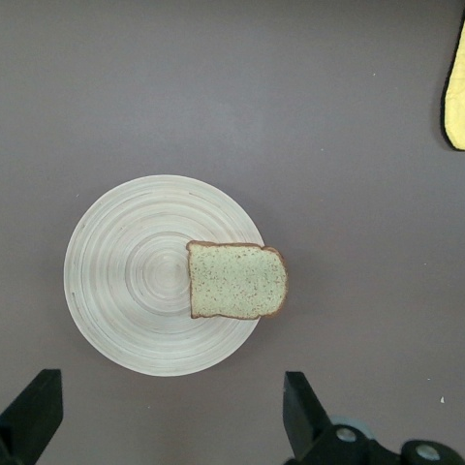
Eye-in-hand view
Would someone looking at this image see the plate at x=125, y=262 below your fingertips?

no

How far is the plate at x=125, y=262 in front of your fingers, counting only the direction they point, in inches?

15.8 inches

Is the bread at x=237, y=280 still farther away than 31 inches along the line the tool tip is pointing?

no

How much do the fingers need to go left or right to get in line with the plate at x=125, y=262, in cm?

left 10.1 centimeters

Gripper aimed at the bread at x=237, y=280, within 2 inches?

no

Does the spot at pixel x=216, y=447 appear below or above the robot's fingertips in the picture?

below

